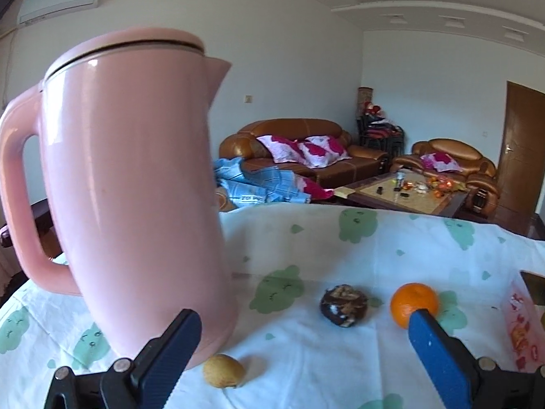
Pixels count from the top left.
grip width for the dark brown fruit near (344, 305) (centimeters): 4.2
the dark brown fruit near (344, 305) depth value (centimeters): 20.8
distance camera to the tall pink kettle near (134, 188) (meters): 0.108
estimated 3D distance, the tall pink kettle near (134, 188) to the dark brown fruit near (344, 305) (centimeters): 17.9
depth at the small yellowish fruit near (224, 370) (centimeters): 14.7
